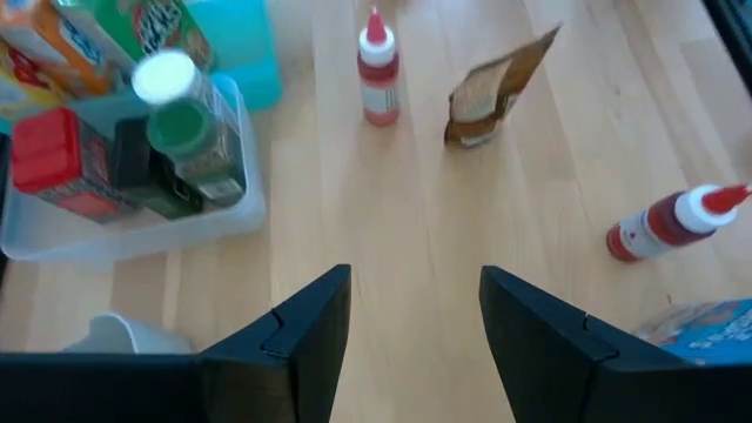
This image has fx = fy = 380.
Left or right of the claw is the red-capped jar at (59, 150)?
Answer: Left
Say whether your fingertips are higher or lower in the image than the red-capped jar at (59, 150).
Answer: Lower
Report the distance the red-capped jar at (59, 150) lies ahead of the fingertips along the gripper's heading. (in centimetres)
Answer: 18.2 cm
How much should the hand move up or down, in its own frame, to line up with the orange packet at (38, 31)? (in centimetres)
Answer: Up: 8.8 cm
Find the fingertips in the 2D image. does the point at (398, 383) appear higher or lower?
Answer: Lower
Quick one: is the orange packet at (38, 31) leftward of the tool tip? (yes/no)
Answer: Yes
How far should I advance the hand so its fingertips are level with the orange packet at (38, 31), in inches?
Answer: 8.2 in
